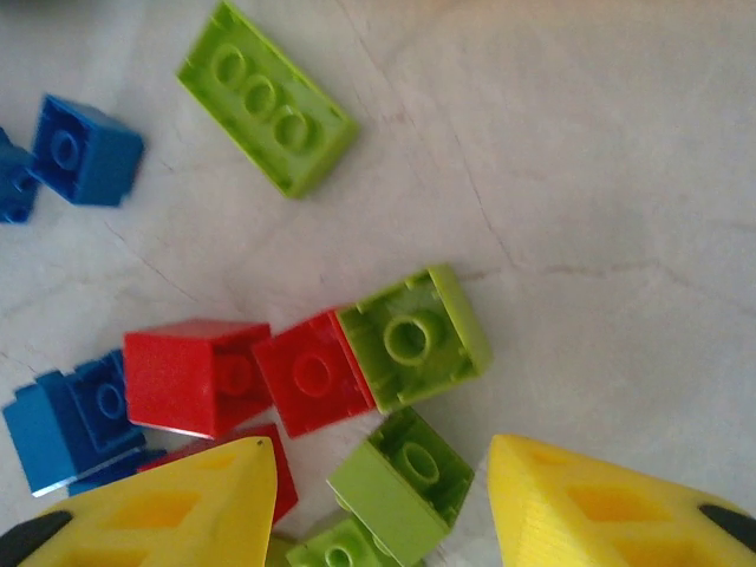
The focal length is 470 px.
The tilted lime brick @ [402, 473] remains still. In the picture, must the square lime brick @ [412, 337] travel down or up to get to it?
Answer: Down
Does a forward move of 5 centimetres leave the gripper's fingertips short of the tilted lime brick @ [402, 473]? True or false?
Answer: False
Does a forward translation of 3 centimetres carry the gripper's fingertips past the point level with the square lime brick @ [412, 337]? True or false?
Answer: False
